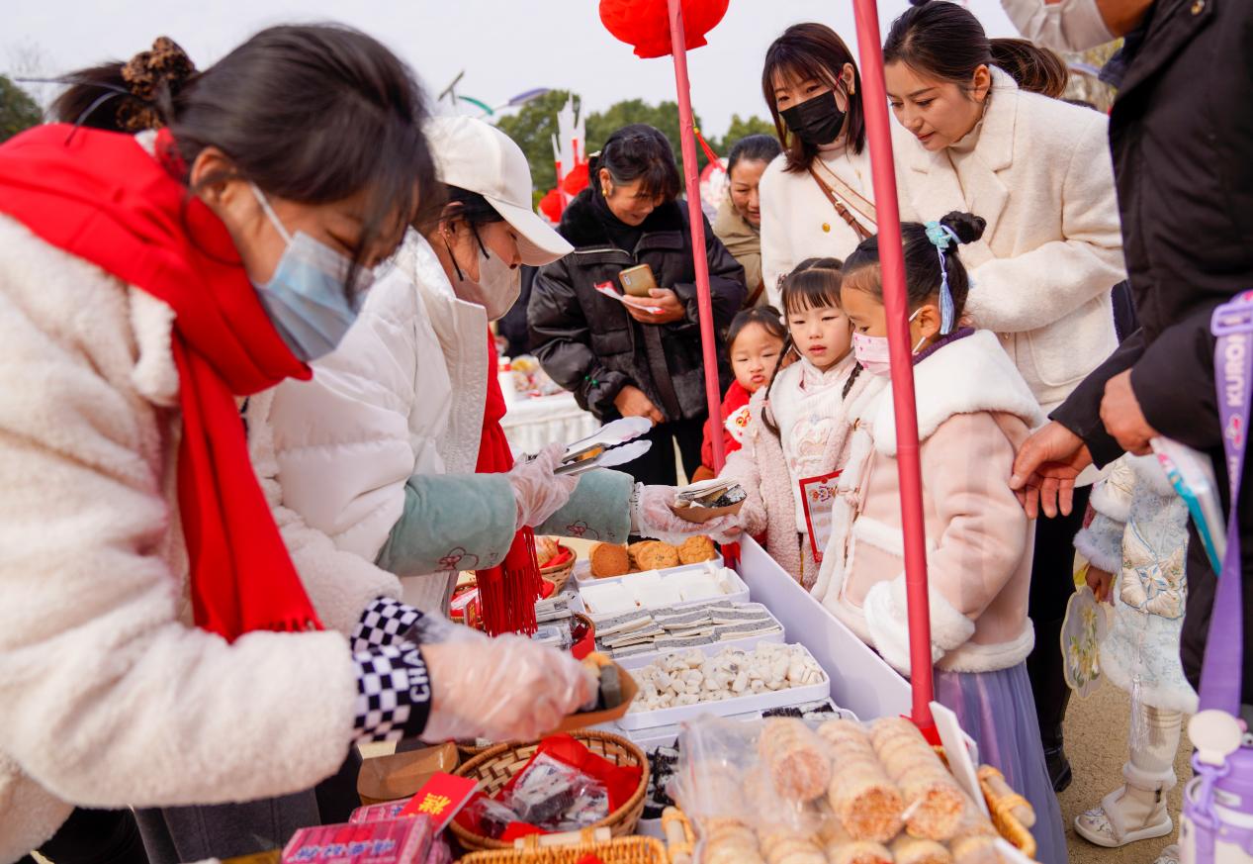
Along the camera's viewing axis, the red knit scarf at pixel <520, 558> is 1591mm out.
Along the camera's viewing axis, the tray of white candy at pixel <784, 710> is 1392mm out.
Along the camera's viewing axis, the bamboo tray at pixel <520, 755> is 1309mm out.
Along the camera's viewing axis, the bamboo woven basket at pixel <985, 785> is 1055mm out.
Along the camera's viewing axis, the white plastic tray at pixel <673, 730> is 1404mm out.
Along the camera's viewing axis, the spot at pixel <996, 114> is 1730mm out.
